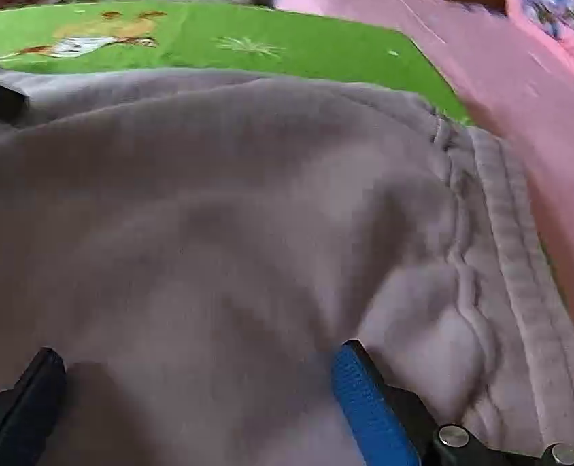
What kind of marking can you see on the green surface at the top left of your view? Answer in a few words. A colourful cartoon-style print
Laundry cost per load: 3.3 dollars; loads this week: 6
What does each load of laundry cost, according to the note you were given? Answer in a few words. 3.3 dollars per load
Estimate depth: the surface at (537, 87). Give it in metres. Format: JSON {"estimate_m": 0.705}
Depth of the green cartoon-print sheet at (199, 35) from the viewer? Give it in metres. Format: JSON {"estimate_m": 0.321}
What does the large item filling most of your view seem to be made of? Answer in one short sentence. It seems to be made of soft fabric.
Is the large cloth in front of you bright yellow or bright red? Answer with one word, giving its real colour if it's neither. Grey
